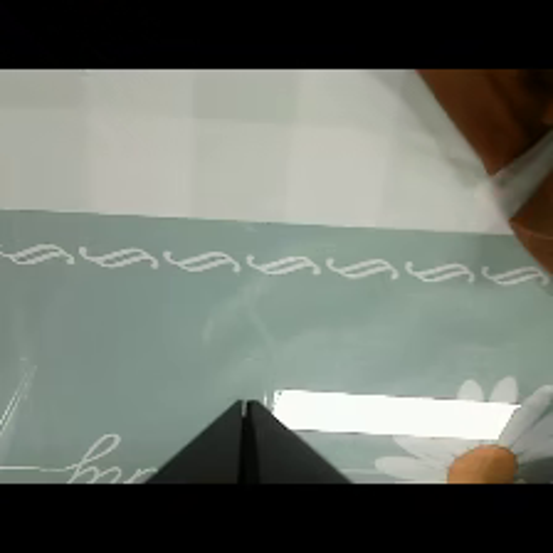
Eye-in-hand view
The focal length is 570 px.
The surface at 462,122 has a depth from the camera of 9.3 inches.
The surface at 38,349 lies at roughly 10.9 inches from the camera.
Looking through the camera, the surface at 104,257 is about 10.2 inches away.
